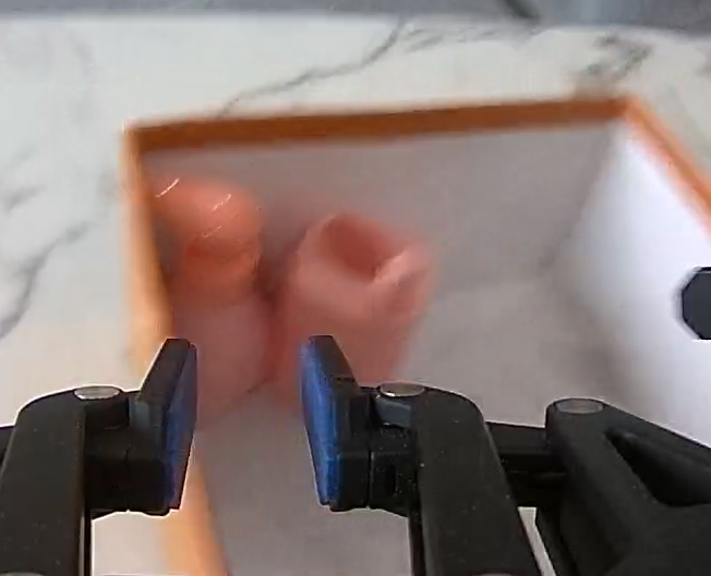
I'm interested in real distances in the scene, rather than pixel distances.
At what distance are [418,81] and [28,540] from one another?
19.49 inches

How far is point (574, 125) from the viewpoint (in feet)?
1.074

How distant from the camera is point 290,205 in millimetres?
301

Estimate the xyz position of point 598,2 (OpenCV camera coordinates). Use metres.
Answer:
(0.524, -0.581, 1.578)

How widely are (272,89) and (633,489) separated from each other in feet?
1.478

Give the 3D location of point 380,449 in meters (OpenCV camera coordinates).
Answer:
(0.004, 0.022, 0.109)

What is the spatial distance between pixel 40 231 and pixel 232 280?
0.164 m

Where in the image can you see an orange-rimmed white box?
(365,122)

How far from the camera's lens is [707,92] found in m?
0.597

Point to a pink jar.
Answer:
[354,286]

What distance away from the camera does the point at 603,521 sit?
7.9 cm

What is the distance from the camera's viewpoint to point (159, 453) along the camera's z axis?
108 mm

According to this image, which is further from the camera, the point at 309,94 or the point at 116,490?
the point at 309,94

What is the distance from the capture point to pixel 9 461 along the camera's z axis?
87 mm

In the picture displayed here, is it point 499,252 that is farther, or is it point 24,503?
point 499,252

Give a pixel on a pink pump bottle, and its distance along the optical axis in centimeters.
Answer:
(213, 254), 26.2 centimeters

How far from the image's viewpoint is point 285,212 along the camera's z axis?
302 millimetres

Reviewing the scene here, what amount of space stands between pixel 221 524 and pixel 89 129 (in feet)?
0.852

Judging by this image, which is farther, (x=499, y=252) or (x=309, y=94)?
(x=309, y=94)

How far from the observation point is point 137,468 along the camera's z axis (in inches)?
4.16
